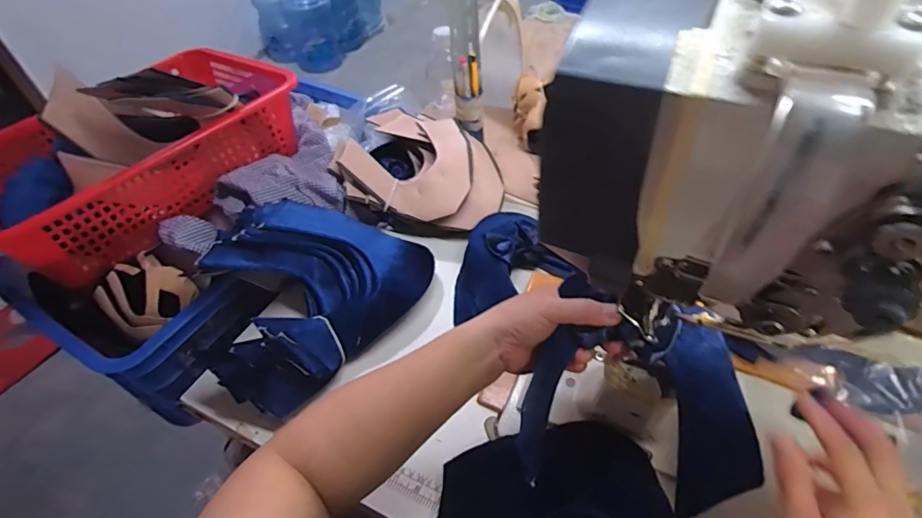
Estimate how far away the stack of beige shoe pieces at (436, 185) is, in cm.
75.2
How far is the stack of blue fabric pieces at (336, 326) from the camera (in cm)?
58.9
